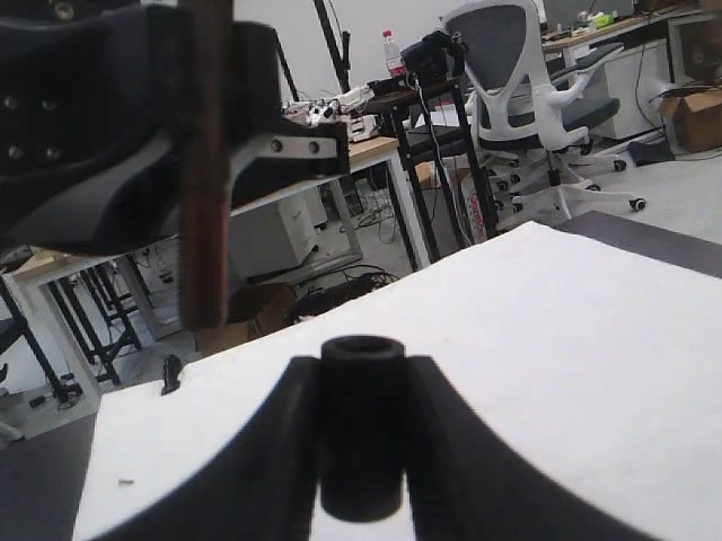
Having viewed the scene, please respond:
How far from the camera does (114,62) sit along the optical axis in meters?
0.107

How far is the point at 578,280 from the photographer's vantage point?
58.4 centimetres

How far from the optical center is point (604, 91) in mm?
3193

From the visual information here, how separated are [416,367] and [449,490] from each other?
0.120ft

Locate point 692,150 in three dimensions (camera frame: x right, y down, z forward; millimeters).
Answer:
(1668, -477, 2821)

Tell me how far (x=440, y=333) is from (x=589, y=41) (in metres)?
3.051

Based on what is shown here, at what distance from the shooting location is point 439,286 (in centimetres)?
67.3

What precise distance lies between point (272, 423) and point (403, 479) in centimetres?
3.7

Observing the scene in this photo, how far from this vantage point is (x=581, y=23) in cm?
331.9

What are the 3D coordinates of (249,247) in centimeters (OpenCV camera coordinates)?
(-61.1, 1.4, 300.2)

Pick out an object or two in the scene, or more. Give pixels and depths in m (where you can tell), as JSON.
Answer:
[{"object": "bolt", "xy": [276, 145]}, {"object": "black sleeve", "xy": [362, 440], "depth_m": 0.104}]

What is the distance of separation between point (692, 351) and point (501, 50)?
6.522ft

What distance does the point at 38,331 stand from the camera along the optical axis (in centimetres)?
238.5

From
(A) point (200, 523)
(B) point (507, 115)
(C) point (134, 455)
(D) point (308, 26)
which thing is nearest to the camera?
(A) point (200, 523)

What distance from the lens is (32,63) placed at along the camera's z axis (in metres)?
0.124

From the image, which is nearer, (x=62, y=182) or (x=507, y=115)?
(x=62, y=182)

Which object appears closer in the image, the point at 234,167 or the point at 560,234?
the point at 234,167

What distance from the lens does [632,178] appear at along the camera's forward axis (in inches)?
109.40
